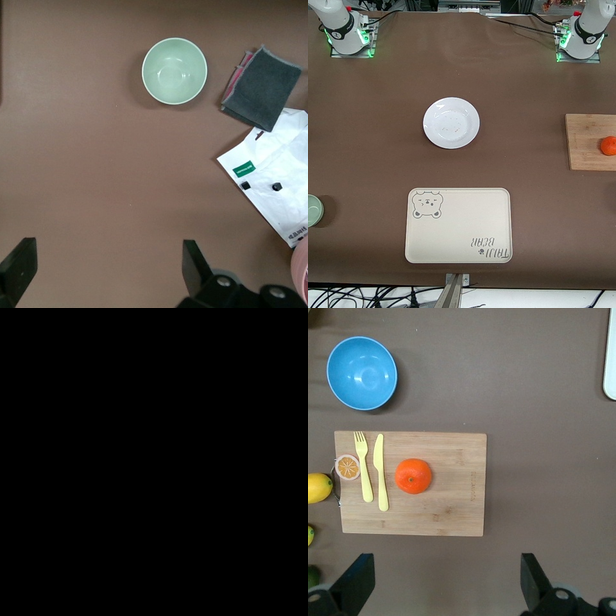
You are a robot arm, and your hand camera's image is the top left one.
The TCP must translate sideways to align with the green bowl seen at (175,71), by 10.8cm to the right.
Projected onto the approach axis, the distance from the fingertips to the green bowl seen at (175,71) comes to 35.8cm.
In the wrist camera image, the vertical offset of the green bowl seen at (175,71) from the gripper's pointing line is 18.8cm up.
